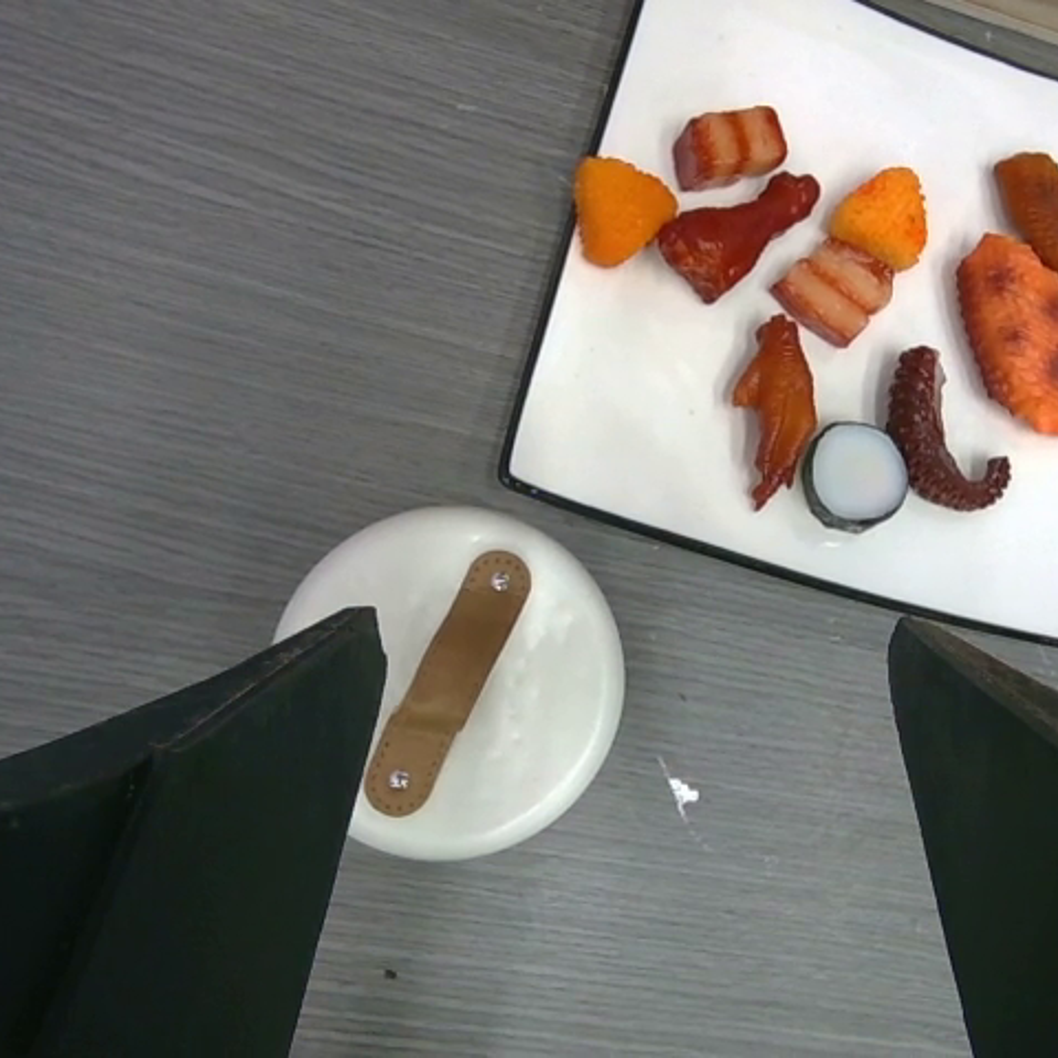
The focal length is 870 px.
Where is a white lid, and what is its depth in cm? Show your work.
Location: (536, 706)
Edge pixels: (399, 513), (524, 838)
Apparent span = √((524 - 399)² + (838 - 513)²) = 348 px
Actual span ≈ 10.4 cm
Distance from the camera = focal length · actual span / apparent span = 870 · 10.4 / 348 = 26.0 cm
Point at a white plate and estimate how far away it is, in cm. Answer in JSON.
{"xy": [668, 419], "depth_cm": 28.6}
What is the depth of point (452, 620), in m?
0.247
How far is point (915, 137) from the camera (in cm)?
31.7
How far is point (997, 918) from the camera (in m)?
0.104
